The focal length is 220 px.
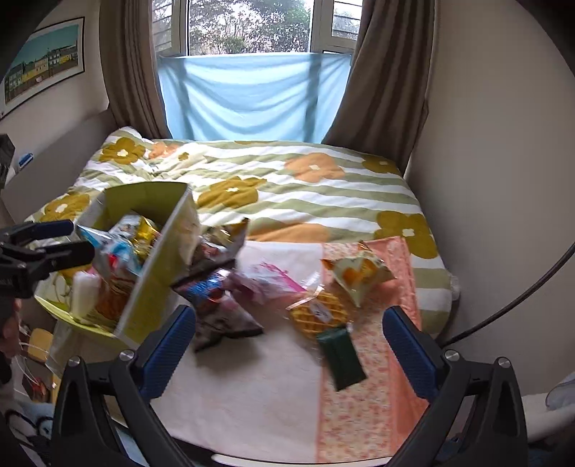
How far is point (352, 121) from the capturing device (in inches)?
44.87

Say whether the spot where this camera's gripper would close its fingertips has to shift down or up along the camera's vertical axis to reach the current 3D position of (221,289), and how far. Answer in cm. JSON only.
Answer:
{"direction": "down", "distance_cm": 2.5}

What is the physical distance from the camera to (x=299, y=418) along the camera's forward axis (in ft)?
0.780

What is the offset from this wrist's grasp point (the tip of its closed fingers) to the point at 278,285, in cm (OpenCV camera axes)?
(-1.5, 2.5, 21.3)

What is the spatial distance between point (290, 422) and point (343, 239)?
586 millimetres

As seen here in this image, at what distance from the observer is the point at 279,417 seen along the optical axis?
0.782 feet

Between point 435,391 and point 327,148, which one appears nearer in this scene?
point 435,391

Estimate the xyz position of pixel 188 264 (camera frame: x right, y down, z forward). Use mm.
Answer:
(-192, 36, 397)

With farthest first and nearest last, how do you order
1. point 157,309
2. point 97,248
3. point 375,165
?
point 375,165 > point 157,309 > point 97,248

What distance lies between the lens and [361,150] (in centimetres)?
128.1

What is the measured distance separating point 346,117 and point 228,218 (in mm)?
929

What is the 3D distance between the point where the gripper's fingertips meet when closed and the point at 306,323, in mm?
208

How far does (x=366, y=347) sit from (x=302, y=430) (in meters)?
0.165

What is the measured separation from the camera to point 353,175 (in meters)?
1.002

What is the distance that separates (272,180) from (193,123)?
99.3cm

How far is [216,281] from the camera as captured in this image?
0.986ft

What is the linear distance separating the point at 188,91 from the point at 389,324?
5.706 feet

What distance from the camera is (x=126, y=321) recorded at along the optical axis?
198 millimetres

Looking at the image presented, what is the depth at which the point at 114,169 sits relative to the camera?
0.872 meters

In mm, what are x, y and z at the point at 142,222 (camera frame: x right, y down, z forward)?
(-254, -41, 325)

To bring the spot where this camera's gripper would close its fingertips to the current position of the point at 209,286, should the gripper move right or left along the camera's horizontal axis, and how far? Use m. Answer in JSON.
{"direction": "left", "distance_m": 0.110}

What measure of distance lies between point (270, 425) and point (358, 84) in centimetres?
138.7

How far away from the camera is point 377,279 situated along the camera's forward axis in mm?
362

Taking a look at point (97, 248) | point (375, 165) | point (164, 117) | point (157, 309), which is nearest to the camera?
point (97, 248)

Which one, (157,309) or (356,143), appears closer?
(157,309)

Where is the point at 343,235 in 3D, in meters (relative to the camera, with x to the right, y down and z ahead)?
(0.190, -0.034, 0.734)

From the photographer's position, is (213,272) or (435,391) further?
(213,272)
